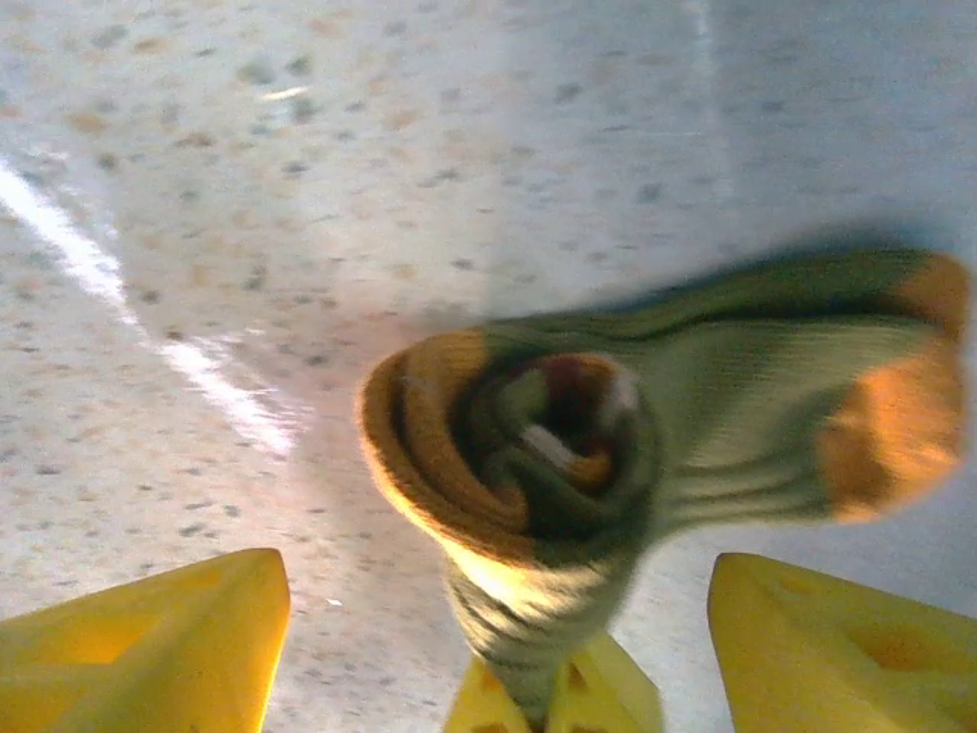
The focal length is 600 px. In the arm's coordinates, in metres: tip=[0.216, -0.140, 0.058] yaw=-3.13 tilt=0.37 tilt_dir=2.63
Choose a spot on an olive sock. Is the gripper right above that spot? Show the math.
Olive sock: at (535, 460)
Going straight down, the gripper lands at: (493, 574)
Offset right in the picture ≈ 0.012 m
Offset up in the picture ≈ 0.009 m
Picture right, in the arm's axes = (cos(yaw), sin(yaw)) = (cos(-3.13), sin(-3.13)) = (-1.000, -0.012)
Picture up, in the arm's axes = (-sin(yaw), cos(yaw)) = (0.012, -1.000)
Move = offset right × picture right + offset up × picture up = 0.012 × (-1.000, -0.012) + 0.009 × (0.012, -1.000) = (-0.012, -0.009) m
Target = tip + move = (0.216, -0.140) + (-0.012, -0.009) = (0.204, -0.149) m
Length of the move = √((-0.012)² + (-0.009)²) = 0.015 m
Lined up (within 0.02 m)? 0.015 < 0.02, so yes
